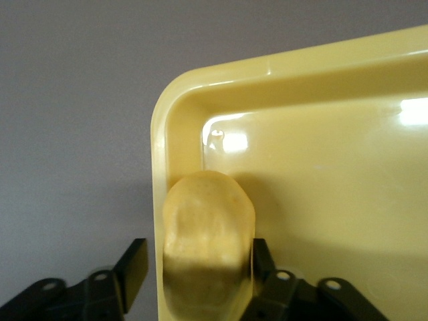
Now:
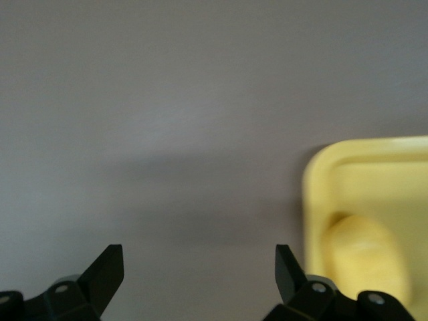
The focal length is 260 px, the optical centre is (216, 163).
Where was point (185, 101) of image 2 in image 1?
[71, 56]
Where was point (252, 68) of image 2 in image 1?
[129, 9]
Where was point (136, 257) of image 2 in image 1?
[24, 240]
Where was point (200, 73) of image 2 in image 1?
[84, 23]
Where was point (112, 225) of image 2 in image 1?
[6, 202]
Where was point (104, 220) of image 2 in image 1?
[0, 197]
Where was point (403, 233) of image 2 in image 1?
[285, 204]
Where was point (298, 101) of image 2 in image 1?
[171, 42]
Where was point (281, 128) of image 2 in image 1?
[155, 76]
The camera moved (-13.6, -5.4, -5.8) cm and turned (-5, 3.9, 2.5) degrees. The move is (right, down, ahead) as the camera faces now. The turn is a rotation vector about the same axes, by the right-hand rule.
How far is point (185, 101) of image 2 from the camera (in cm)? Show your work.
In image 1: (71, 56)
Lens distortion: small
Without the rotation = (71, 56) rotated by (5, -3.9, -2.5) degrees = (35, 30)
Disparity in x = 35 - 185 = -150 px
Pixels from centre = 35 - 216 = -181 px
Depth = (focal length * move right - pixels from centre * move ahead) / disparity = (260 * (-13.6) - (-181) * (-5.8)) / (-150) = (-3536 - 1049.8) / (-150) = -4585.8 / (-150) = 30.6 cm
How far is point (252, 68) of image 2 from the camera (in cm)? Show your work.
In image 1: (129, 9)
Lens distortion: small
Without the rotation = (129, 9) rotated by (5, -3.9, -2.5) degrees = (95, -24)
Disparity in x = 95 - 252 = -157 px
Pixels from centre = 95 - 216 = -121 px
Depth = (focal length * move right - pixels from centre * move ahead) / disparity = (260 * (-13.6) - (-121) * (-5.8)) / (-157) = (-3536 - 701.8) / (-157) = -4237.8 / (-157) = 27.0 cm
